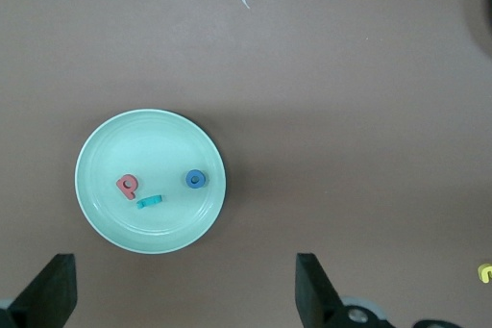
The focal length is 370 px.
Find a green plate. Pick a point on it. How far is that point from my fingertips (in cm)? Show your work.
Where the fingertips would meet: at (187, 261), depth ~ 16.4 cm
Green plate: at (155, 145), depth ~ 50.2 cm
Ahead = object depth - fingertip depth = 50.2 - 16.4 = 33.8 cm
Right of the fingertips ~ -6.4 cm
Down from the fingertips ~ -2.8 cm
Total distance = sqrt(ahead**2 + right**2 + down**2) = sqrt(33.8**2 + (-6.4)**2 + (-2.8)**2) = 34.5 cm
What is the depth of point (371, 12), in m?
0.48
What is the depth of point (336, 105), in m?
0.50
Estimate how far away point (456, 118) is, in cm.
49.9
